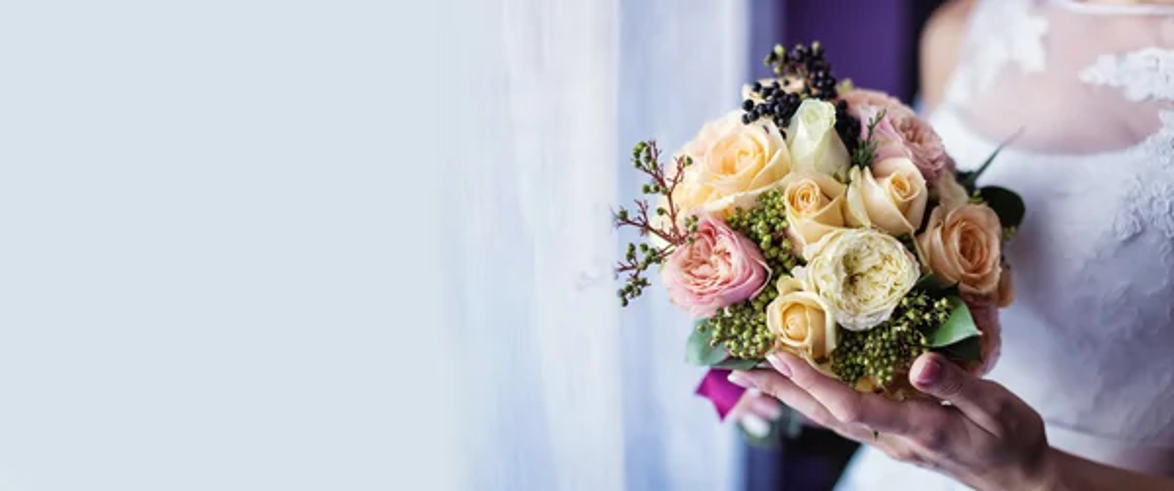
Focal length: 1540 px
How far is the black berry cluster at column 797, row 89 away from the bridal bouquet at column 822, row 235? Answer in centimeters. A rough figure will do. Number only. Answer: 13
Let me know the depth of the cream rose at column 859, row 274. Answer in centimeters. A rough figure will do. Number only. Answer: 81
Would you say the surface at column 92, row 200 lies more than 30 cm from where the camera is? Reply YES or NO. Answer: YES.
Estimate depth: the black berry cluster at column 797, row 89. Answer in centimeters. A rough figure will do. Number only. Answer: 92
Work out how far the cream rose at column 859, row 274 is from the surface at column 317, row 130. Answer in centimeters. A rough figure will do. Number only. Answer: 30
